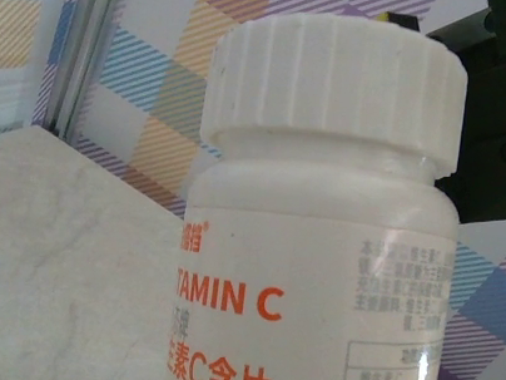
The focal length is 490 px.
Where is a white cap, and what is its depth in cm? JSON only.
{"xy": [362, 79], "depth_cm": 6.0}
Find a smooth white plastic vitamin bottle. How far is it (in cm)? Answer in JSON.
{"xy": [316, 267], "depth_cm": 6.3}
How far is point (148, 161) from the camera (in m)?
0.740
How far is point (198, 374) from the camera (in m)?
0.068
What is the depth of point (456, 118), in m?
0.071
